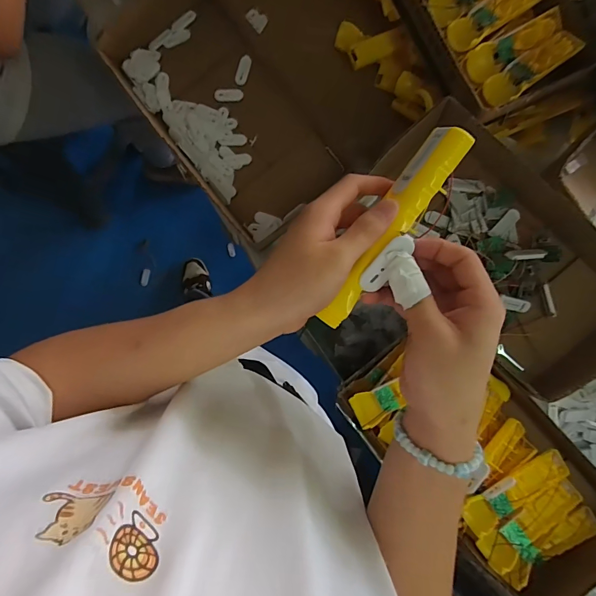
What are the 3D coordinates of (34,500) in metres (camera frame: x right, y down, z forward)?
(-0.119, 0.091, 0.178)

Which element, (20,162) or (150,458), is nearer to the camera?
(150,458)

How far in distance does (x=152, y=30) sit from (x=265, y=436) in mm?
720

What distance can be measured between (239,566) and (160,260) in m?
1.300

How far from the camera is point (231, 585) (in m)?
0.192

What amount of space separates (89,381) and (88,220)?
1265 millimetres

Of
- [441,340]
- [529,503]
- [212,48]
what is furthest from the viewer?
[212,48]

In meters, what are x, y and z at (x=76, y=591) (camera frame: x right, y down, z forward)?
(-0.082, 0.108, 0.146)

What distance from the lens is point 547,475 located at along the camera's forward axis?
22.19 inches

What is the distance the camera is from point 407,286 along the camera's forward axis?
10.62 inches

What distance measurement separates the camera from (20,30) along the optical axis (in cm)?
63.7

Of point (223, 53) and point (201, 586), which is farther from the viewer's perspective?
point (223, 53)

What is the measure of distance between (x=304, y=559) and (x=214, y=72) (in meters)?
0.748

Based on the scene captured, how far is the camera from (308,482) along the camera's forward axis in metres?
0.309

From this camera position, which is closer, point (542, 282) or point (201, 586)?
point (201, 586)

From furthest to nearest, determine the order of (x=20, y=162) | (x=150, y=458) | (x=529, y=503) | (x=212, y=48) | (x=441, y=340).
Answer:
(x=20, y=162) → (x=212, y=48) → (x=529, y=503) → (x=441, y=340) → (x=150, y=458)

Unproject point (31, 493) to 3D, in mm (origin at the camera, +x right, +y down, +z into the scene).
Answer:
(-123, 90, 182)

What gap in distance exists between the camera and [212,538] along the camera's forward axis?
20.9 cm

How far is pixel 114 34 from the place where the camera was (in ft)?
2.137

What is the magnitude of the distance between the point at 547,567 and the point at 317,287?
0.653m

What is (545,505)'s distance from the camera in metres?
0.576

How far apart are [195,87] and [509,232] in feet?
1.921

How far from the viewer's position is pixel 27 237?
133.1 centimetres
